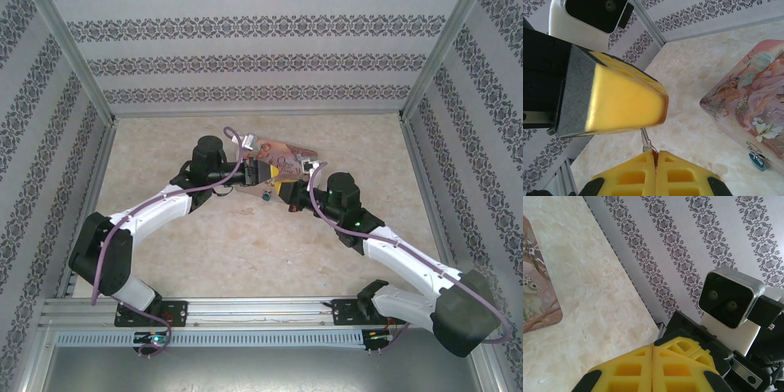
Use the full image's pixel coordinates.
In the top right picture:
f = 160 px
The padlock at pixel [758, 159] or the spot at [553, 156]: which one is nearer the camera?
The padlock at pixel [758, 159] is in front.
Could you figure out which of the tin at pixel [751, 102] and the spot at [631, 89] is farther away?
The tin at pixel [751, 102] is farther.
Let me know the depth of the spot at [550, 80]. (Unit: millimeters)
Roughly 110 mm from the viewpoint.
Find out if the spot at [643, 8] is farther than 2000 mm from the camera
No
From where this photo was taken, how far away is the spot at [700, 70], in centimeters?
I'd say 50.3 cm.
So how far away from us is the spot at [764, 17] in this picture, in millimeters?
Looks like 478 mm.
